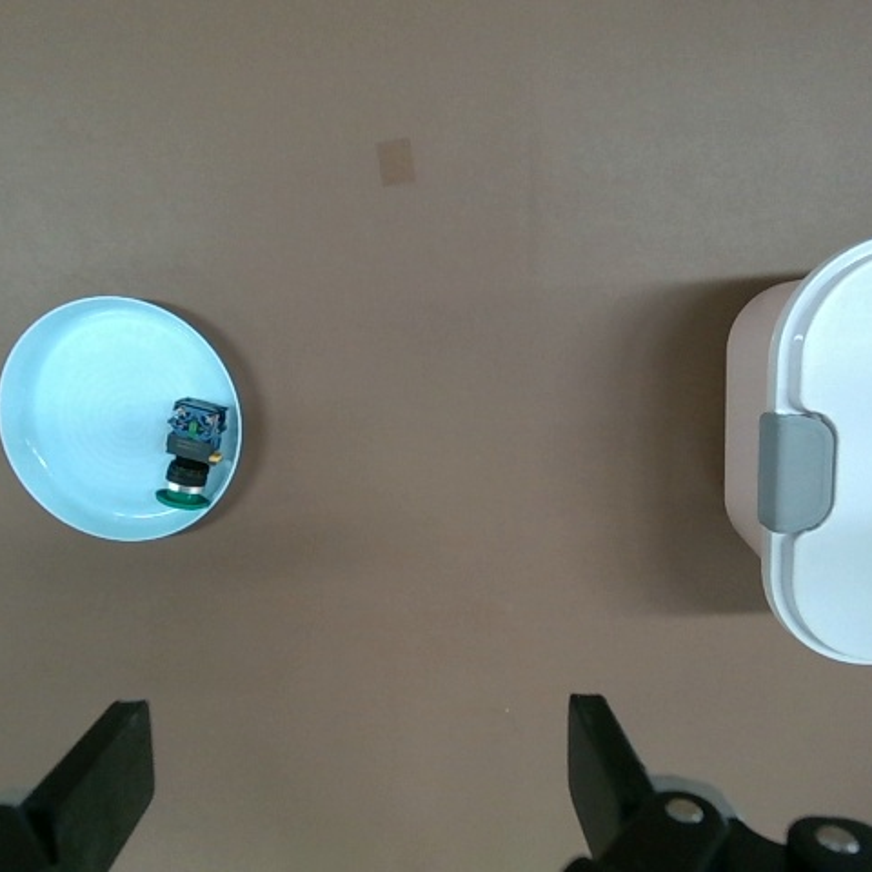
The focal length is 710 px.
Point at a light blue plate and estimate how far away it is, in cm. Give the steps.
Pixel: (95, 376)
Edge pixels: (37, 500), (200, 337)
Apparent size = √((200 - 37)² + (500 - 337)²) = 231 px
Physical size ≈ 18.2 cm
Distance from the camera = focal length · physical size / apparent size = 710 · 18.2 / 231 = 55.9 cm
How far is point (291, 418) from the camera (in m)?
0.532
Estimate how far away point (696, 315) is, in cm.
50.2
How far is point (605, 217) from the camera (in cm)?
49.2
